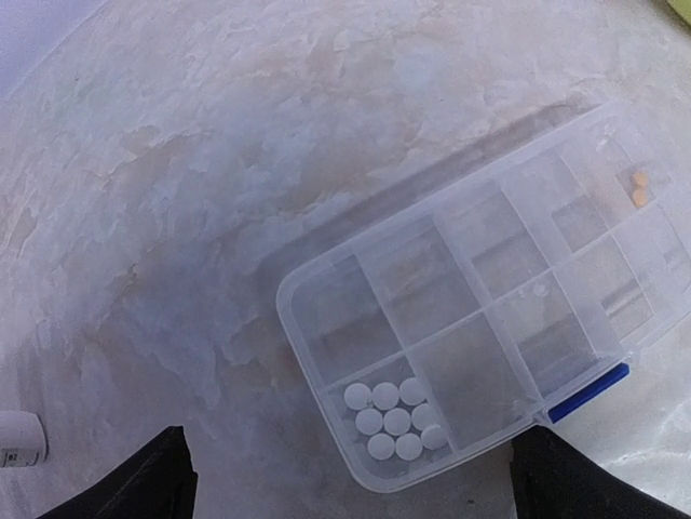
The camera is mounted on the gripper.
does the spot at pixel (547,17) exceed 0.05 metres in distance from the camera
yes
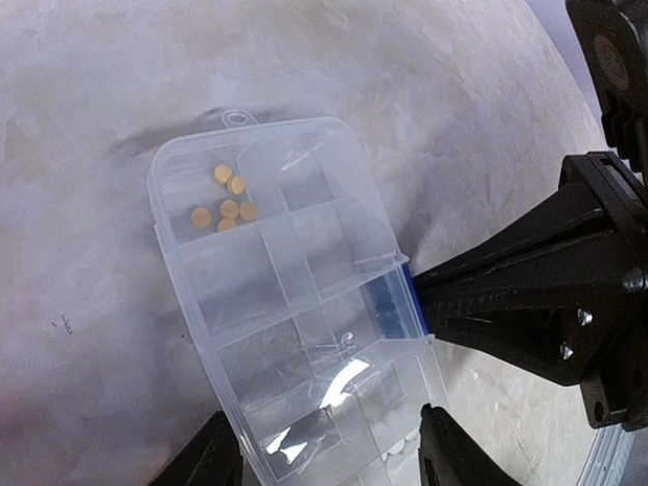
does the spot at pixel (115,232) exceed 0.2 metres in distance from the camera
no
